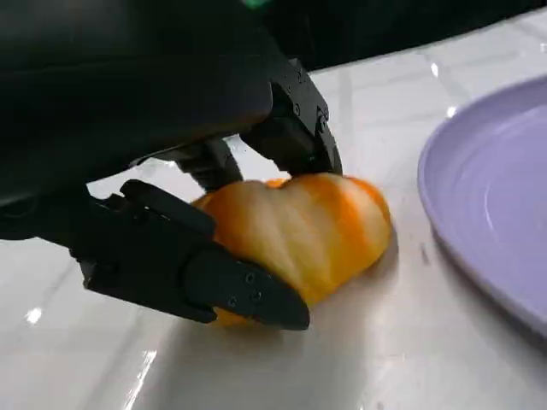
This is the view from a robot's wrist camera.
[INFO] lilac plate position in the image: x=496, y=196
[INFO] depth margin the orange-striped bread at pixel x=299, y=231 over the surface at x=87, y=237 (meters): 0.051
